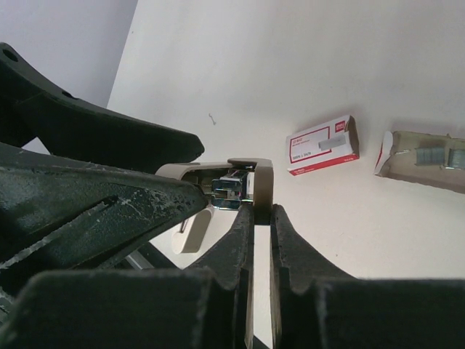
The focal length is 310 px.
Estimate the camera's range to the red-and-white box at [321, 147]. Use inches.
approximately 10.9 in
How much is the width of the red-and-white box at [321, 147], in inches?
approximately 1.6 in
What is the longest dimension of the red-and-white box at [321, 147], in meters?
approximately 0.067 m
